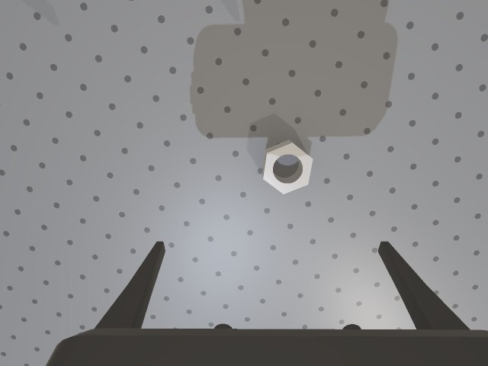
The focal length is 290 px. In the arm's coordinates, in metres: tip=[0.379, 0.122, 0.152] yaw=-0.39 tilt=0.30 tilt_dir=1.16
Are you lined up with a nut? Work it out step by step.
Nut: at (293, 179)
Where the gripper would land: (261, 187)
Gap right in the picture ≈ 0.024 m
Gap up in the picture ≈ 0.009 m
Picture right, in the arm's axes = (cos(yaw), sin(yaw)) = (cos(-0.39), sin(-0.39)) = (0.925, -0.380)
Picture up, in the arm's axes = (-sin(yaw), cos(yaw)) = (0.380, 0.925)
Move = gap right · picture right + gap up · picture up = 0.024 · (0.925, -0.380) + 0.009 · (0.380, 0.925) = (0.026, -0.001) m
New position = tip + move = (0.379, 0.122) + (0.026, -0.001) = (0.405, 0.121) m
Length of the move = √(0.026² + (-0.001)²) = 0.026 m
Lined up (within 0.02 m)? 0.026 ≥ 0.02, so no
